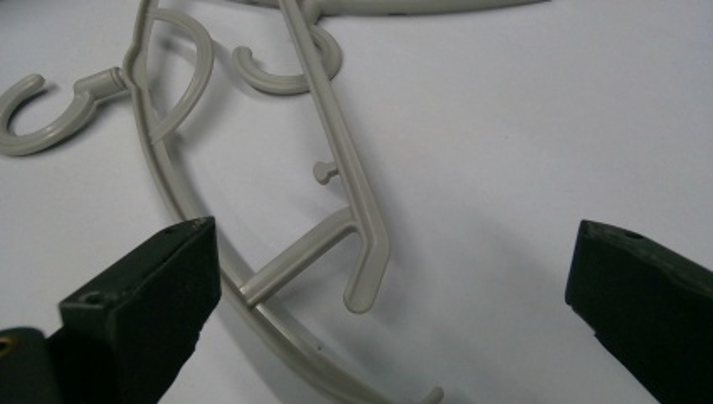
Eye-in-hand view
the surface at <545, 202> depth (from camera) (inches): 6.4
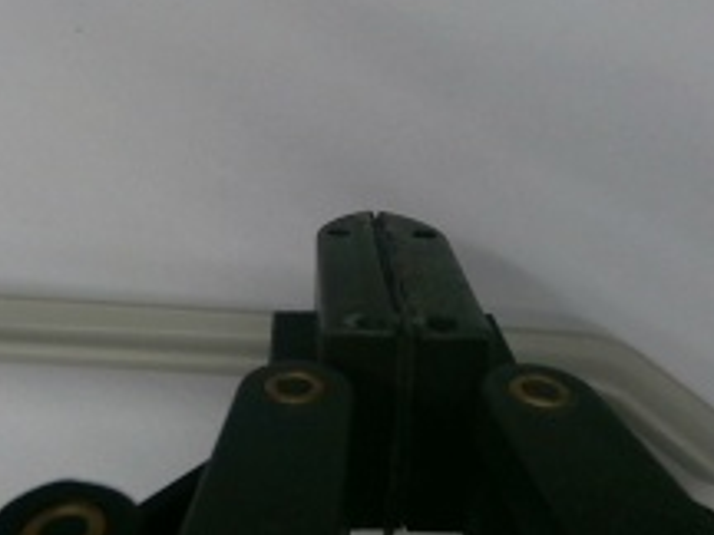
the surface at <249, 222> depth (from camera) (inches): 5.1
